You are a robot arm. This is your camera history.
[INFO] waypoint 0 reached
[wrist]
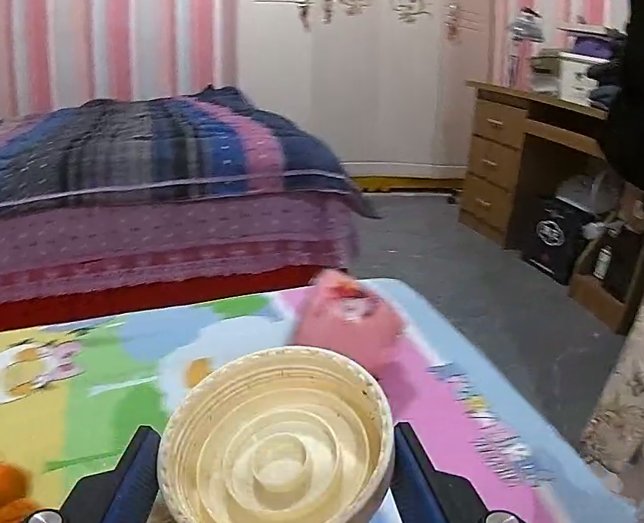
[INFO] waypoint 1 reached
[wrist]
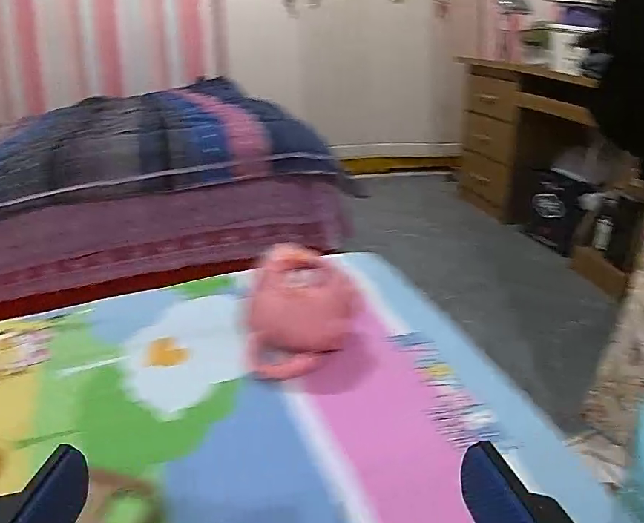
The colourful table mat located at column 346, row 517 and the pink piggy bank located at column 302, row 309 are 0.5 feet apart.
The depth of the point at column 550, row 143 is 6.1 feet.
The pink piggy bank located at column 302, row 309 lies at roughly 1.1 feet from the camera.
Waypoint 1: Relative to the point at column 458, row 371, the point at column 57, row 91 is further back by 6.8 feet.
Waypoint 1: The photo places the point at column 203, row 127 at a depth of 3.5 feet.
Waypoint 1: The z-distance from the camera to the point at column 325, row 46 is 7.6 feet.
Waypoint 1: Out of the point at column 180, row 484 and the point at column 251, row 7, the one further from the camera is the point at column 251, row 7.
